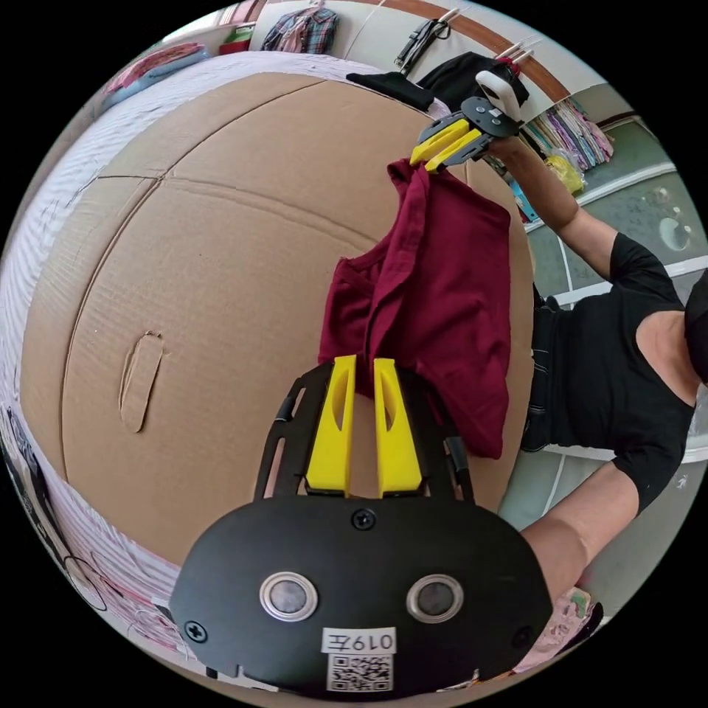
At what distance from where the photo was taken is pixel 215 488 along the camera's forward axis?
0.825 feet

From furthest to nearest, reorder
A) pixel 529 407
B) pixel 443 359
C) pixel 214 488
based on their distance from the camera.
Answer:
1. pixel 529 407
2. pixel 443 359
3. pixel 214 488

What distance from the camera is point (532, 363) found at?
51.3 cm

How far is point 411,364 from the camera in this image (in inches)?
13.87

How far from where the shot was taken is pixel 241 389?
11.14 inches

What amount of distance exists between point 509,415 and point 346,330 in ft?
1.62

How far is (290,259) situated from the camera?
0.31 m

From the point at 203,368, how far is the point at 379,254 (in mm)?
358

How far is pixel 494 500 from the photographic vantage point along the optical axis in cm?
44.2

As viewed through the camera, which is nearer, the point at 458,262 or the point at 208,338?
the point at 208,338

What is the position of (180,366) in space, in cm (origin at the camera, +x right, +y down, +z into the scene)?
(-27.7, 1.0, 25.5)

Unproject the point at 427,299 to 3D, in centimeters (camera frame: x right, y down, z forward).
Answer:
(13.5, -11.5, 37.7)

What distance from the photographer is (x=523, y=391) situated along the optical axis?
0.49m

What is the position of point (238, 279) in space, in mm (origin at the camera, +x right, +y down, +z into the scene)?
(-190, -129, 287)

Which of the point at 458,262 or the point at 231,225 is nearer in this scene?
the point at 231,225

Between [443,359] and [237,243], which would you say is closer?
[237,243]

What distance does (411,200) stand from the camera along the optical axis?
351 mm

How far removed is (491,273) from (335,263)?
1.397ft

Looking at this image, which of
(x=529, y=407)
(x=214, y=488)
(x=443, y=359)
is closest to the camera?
(x=214, y=488)

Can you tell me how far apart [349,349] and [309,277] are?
0.444 ft

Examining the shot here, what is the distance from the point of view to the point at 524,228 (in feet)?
2.08

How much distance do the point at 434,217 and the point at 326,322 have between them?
1.250ft

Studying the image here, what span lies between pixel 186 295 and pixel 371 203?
396 mm
